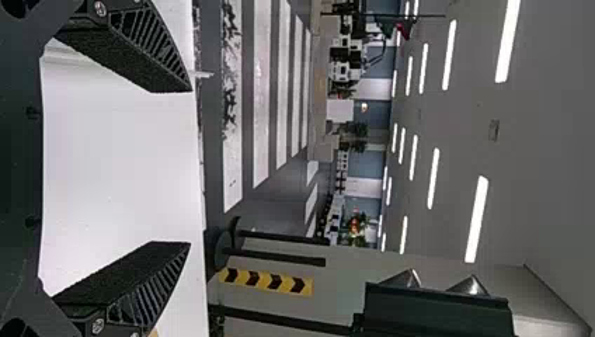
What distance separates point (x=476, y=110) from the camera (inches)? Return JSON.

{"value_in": 167.4}

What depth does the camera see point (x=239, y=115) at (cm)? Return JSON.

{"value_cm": 274.4}

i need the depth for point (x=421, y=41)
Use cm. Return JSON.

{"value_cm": 844.7}

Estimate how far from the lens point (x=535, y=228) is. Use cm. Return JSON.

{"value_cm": 270.1}

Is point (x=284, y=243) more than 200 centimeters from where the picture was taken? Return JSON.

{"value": true}

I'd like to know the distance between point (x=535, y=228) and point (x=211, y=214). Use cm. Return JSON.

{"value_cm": 282.6}

